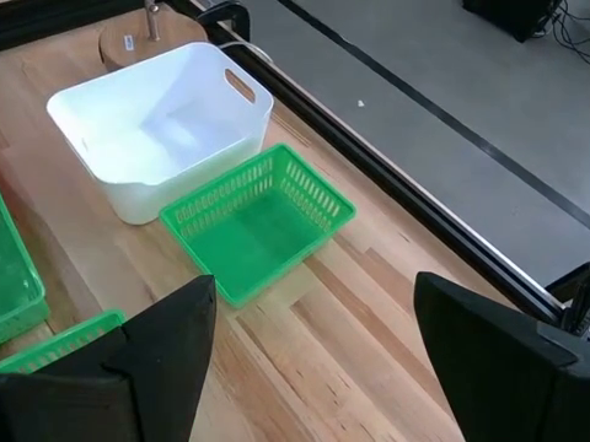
Depth reading at the spot at pixel (89, 74)?
[A] 998 mm
[B] 521 mm
[C] 1911 mm
Answer: [B]
In this picture, how far from the camera is the spot at pixel (258, 203)?
[A] 968 mm
[B] 442 mm
Answer: [B]
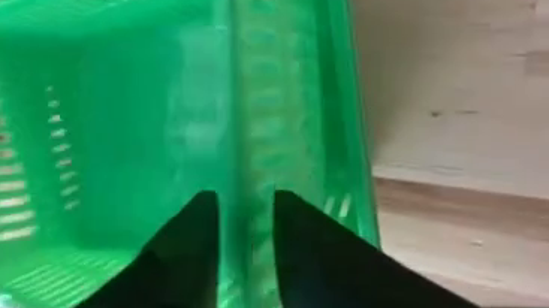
Depth reading at the spot at pixel (461, 287)?
[A] 453 mm
[B] 125 mm
[C] 238 mm
[D] 66 mm
Answer: [C]
In this picture, how far from the camera is the spot at pixel (111, 239)?
[A] 122 mm
[B] 238 mm
[C] 903 mm
[D] 464 mm
Answer: [B]
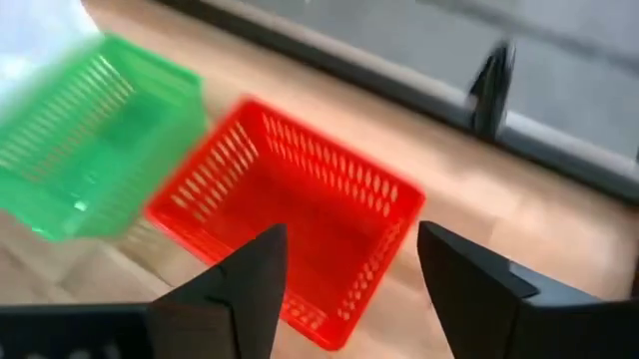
Depth reading at the spot at pixel (167, 31)?
[A] 354 mm
[B] 616 mm
Answer: [A]
In this picture, how far from the camera is the spot at pixel (154, 128)?
[A] 303 mm
[B] 71 mm
[C] 146 mm
[D] 627 mm
Answer: [A]
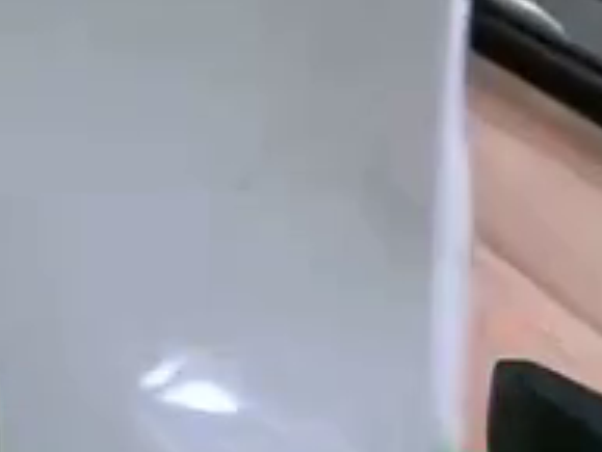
Depth reading at the spot at pixel (513, 344)?
[A] 49 mm
[B] 197 mm
[C] 98 mm
[D] 395 mm
Answer: [D]
In this picture, how far from the camera is the spot at pixel (491, 95)?
[A] 857 mm
[B] 515 mm
Answer: [B]
